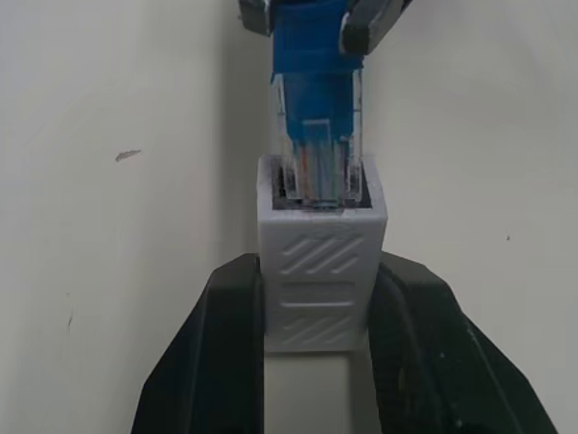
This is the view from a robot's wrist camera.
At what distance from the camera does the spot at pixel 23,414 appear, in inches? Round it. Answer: 4in
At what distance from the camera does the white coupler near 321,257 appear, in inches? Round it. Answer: 3in
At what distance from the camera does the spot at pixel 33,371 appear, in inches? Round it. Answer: 4in
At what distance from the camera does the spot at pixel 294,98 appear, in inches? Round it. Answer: 3in
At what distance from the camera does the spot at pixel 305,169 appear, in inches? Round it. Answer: 3in
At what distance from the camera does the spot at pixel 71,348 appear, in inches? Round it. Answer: 4in
